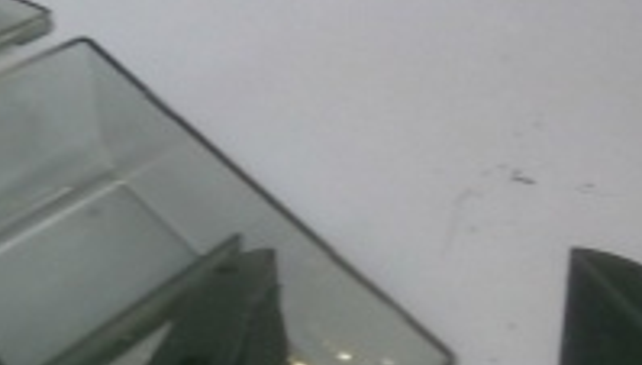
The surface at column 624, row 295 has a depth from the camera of 8.1 cm.
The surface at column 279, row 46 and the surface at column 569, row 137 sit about 11.0 cm from each other.
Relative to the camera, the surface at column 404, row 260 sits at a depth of 20.5 cm.
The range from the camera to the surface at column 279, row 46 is 25.9 cm.
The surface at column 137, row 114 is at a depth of 17.9 cm.
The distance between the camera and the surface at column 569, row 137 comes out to 25.3 cm.
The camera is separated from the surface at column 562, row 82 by 27.3 cm.
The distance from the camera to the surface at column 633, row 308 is 7.8 cm.
